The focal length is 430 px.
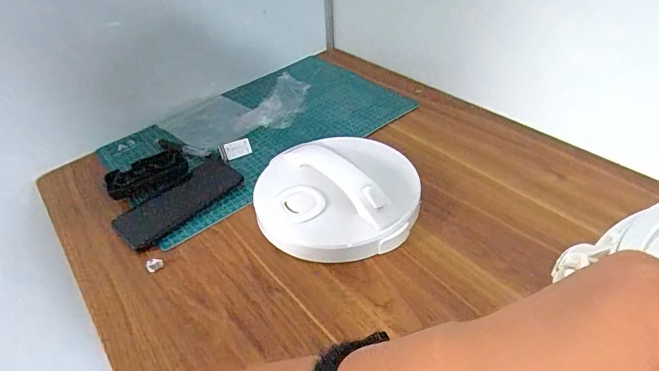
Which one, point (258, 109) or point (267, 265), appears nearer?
point (267, 265)

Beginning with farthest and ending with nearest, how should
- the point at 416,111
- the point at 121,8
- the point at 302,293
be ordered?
the point at 416,111
the point at 121,8
the point at 302,293

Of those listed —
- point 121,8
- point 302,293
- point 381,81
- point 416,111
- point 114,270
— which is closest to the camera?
point 302,293

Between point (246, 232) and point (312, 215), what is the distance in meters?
0.089

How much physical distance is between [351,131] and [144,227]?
322 millimetres

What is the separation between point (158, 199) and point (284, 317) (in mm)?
266

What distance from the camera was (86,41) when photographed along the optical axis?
2.399ft

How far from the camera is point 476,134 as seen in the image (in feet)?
2.081

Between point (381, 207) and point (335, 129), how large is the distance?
23.1 cm

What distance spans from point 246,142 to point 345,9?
1.670 feet

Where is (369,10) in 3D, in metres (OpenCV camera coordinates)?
(0.095, -0.413, 1.025)

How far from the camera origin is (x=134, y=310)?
45.4 cm

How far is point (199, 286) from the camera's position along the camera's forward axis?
47.2cm

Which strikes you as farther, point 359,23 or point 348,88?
point 359,23

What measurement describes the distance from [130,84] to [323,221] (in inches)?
26.06

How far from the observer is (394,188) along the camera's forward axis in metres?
0.495

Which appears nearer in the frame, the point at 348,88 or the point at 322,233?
the point at 322,233

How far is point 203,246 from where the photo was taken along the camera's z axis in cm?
51.5

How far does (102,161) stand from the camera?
26.54 inches

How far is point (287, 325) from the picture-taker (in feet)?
1.406

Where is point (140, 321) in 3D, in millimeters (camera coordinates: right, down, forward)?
(-192, 138, 440)

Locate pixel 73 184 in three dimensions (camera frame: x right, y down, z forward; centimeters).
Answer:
(-38.0, -0.1, 64.3)

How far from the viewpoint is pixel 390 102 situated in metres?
0.702
